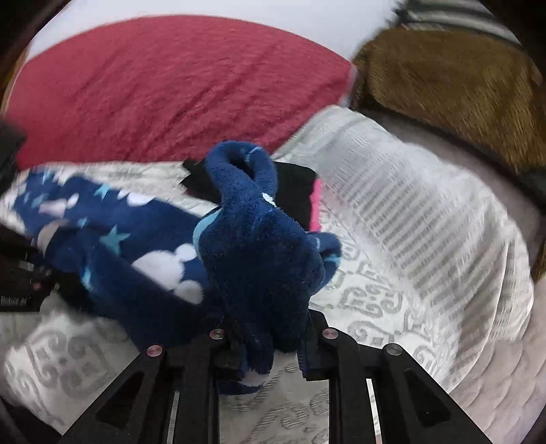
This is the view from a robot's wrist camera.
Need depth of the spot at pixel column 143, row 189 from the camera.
~0.356 m.
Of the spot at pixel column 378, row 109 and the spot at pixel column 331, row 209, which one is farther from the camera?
The spot at pixel column 378, row 109.
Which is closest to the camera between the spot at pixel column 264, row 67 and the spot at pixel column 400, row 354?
The spot at pixel column 400, row 354.
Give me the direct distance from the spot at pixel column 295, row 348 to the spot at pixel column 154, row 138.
~0.567 m.
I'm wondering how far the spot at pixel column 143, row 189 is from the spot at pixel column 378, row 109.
~0.921 m.
